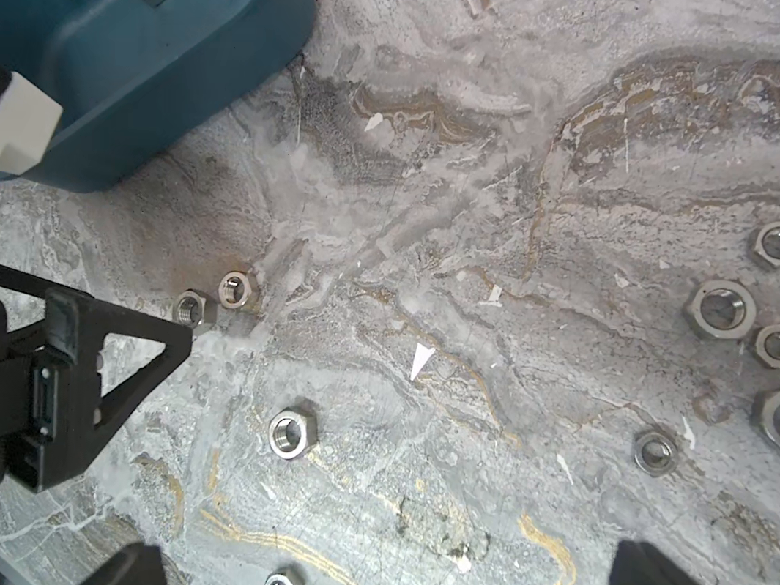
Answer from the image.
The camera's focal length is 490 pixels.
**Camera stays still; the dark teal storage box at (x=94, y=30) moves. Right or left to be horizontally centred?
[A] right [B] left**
[A]

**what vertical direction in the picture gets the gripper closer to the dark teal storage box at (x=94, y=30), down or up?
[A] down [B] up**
[B]

